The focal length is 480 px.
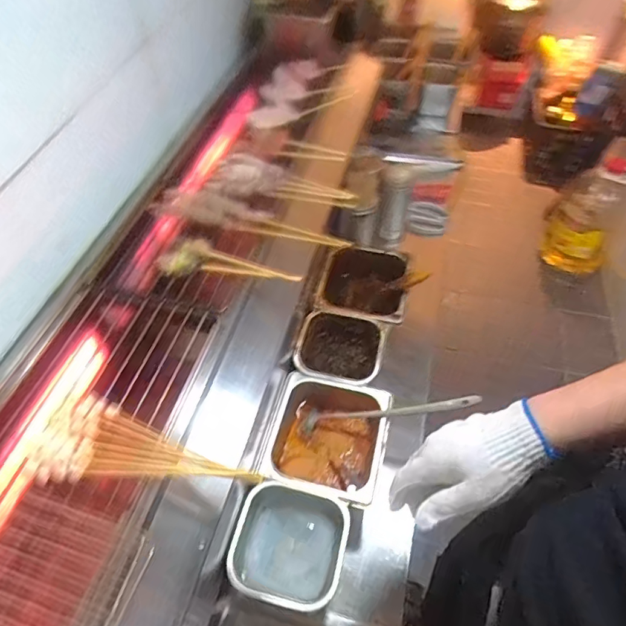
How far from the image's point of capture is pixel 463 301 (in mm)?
1762

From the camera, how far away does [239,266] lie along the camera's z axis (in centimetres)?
66.0

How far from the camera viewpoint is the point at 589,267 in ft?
6.081

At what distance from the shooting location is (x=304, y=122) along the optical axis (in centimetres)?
93.9

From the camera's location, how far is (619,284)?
176.9 centimetres

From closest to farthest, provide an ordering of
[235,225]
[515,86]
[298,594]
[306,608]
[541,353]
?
[306,608]
[298,594]
[235,225]
[541,353]
[515,86]

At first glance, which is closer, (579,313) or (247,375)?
(247,375)

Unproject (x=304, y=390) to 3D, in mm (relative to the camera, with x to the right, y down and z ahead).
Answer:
(-13, 117, 723)

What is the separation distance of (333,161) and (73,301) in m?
0.481

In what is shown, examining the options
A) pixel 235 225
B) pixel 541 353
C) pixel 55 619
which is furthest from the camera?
pixel 541 353

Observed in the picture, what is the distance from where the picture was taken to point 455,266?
175.6 centimetres

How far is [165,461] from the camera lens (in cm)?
48.8

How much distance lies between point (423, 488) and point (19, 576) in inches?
14.47

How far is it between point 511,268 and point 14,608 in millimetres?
1831

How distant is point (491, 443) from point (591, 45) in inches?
94.25

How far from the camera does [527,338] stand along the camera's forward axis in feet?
5.802

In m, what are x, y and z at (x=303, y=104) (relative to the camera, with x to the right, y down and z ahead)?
(-0.019, -0.396, 0.916)

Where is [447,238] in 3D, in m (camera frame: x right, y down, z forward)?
(0.505, -0.280, 1.808)

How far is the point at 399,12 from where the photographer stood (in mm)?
1518

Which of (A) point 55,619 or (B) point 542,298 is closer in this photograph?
(A) point 55,619

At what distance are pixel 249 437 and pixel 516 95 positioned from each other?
2331mm

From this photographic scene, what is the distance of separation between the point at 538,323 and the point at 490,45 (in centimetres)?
122.5

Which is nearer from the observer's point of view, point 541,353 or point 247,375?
point 247,375
